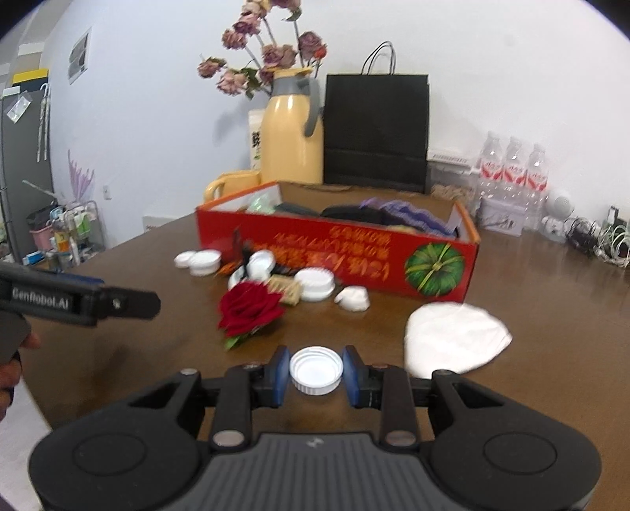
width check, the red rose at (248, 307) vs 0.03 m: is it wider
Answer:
Yes
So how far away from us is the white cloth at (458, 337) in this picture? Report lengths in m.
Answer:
0.219 m
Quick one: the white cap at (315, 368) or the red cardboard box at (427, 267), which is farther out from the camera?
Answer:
The red cardboard box
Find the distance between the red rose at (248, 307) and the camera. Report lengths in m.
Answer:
0.228 m
